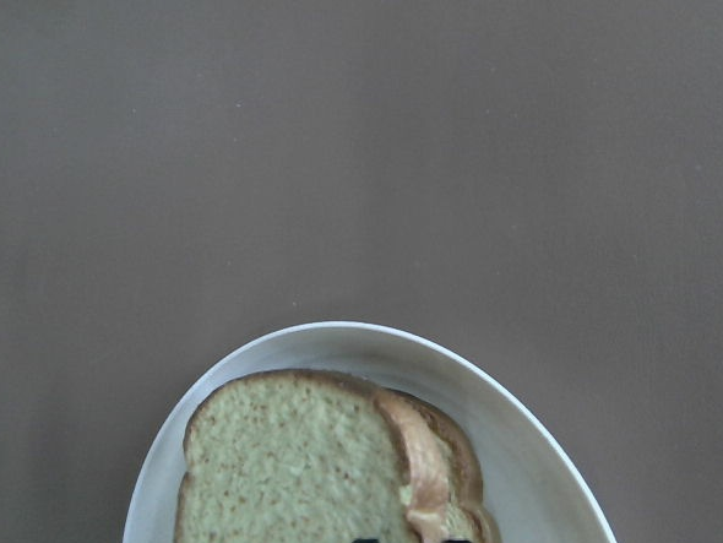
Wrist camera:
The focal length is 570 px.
How far is point [613, 215] from where the picture was taken in millimeters?
Roughly 201 mm.
From where this photo was taken, how far away is point [97, 391] in millimeters?
Roughly 313 mm.
Assess if point [599, 471] is at a larger distance from the camera than point [63, 445]. (yes/no)
No.
